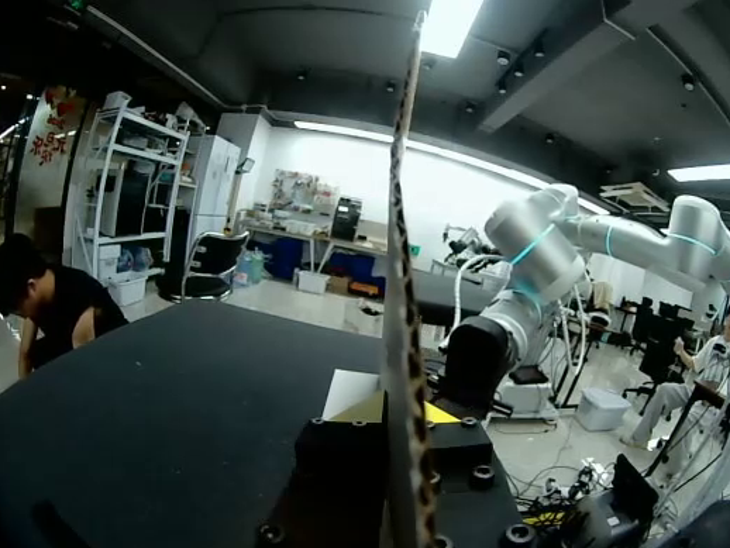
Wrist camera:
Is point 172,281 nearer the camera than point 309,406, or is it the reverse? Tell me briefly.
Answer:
Depth-wise, of point 172,281 and point 309,406, the nearer is point 309,406.
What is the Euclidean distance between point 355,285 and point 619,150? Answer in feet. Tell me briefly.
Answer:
The 3D distance between point 355,285 and point 619,150 comes to 15.8 ft.
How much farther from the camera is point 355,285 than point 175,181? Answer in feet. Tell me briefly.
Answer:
Depth-wise, point 355,285 exceeds point 175,181 by 4.6 ft.
